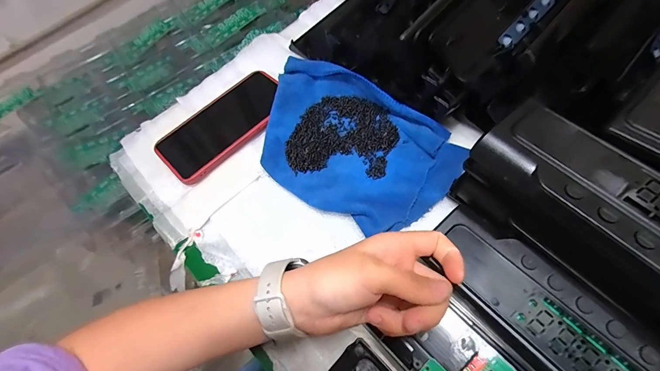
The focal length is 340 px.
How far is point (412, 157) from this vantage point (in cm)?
35.1

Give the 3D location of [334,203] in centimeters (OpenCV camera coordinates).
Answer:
(0.4, 1.7, 33.0)

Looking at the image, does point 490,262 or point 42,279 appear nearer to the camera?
point 490,262

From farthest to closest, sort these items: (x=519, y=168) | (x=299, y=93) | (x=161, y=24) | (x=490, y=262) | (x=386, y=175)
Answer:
(x=161, y=24) → (x=299, y=93) → (x=386, y=175) → (x=490, y=262) → (x=519, y=168)

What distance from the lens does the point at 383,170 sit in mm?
347

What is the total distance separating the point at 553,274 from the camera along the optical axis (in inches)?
10.09

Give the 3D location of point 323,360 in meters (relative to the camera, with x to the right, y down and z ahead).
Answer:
(-0.005, 0.146, 0.281)

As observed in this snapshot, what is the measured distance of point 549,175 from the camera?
22.4 cm

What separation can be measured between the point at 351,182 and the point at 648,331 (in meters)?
0.248

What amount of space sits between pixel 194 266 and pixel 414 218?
22.2 cm

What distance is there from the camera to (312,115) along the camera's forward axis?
393 mm

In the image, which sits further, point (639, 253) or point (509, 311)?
point (509, 311)

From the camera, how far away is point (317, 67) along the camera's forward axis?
0.403 metres

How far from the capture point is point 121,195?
54.3cm

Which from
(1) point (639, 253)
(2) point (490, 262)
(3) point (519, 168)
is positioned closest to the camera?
(1) point (639, 253)

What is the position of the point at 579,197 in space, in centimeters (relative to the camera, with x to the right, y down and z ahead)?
(15.9, 0.7, 21.4)

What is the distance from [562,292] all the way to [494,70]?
0.190 meters

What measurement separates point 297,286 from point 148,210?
0.765 ft

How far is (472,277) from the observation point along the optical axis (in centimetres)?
26.3

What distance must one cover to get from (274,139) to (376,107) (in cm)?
12.1

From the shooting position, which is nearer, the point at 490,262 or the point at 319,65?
the point at 490,262

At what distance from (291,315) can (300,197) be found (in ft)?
0.438

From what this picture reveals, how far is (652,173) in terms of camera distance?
21.8cm
